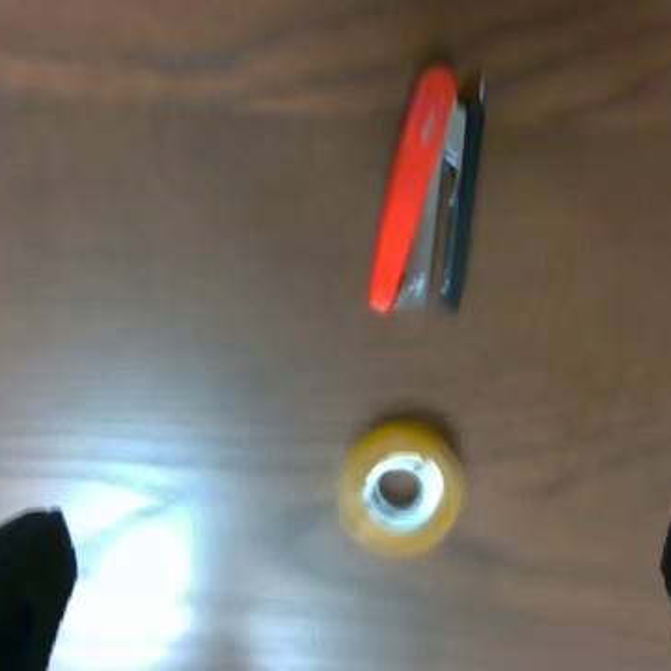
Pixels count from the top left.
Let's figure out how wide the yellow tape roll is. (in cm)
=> 5.7
